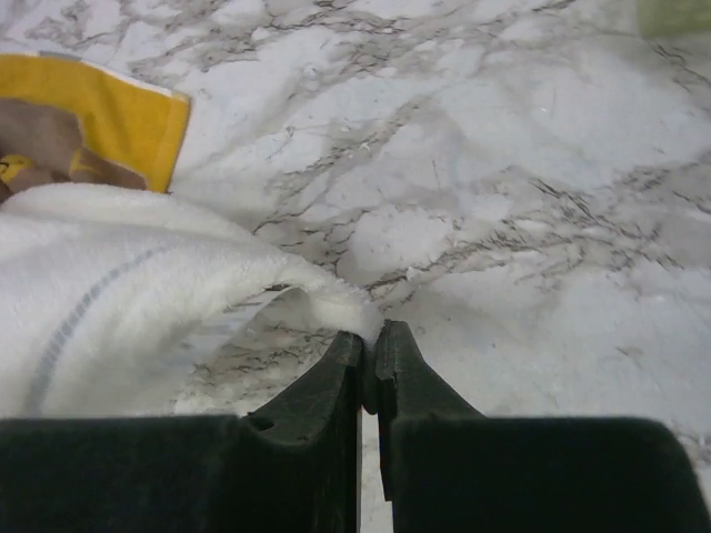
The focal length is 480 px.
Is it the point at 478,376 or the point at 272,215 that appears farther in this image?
the point at 272,215

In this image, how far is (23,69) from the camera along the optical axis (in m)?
0.412

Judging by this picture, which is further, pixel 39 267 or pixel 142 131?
pixel 142 131

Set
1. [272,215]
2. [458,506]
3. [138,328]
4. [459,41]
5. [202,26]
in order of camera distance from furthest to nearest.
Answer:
[202,26]
[272,215]
[459,41]
[138,328]
[458,506]

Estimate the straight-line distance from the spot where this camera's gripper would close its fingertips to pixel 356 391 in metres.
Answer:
0.059

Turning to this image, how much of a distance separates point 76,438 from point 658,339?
29.4cm

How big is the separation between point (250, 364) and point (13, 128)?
0.253 m

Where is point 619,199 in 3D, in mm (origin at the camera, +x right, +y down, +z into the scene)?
(154, -39, 267)

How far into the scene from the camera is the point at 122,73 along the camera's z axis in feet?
1.295

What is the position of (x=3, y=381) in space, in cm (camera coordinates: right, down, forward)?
(-15.1, 5.0, 22.0)

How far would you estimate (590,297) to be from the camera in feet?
0.886

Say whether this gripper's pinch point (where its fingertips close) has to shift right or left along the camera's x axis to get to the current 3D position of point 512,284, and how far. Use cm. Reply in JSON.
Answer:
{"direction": "right", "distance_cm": 8.9}

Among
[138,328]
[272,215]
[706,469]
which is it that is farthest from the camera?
[272,215]

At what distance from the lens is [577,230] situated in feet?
0.901

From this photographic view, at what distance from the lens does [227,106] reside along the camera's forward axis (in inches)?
14.29

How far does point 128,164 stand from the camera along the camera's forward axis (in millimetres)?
382

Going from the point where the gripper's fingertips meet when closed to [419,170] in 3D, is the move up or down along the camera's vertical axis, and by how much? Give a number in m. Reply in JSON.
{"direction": "up", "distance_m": 0.082}

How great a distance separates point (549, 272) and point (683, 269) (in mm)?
73

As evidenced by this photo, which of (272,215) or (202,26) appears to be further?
(202,26)

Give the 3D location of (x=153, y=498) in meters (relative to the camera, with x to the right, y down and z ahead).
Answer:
(-0.013, 0.015, 0.032)

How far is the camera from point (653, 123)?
26.3cm

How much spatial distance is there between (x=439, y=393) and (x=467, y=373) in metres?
0.218

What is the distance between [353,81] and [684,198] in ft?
0.719

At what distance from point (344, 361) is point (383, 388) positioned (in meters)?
0.014

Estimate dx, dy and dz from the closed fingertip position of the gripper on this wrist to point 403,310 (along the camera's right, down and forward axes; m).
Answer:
(0.025, 0.009, 0.160)

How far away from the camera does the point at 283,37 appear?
350mm

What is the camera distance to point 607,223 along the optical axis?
269 mm
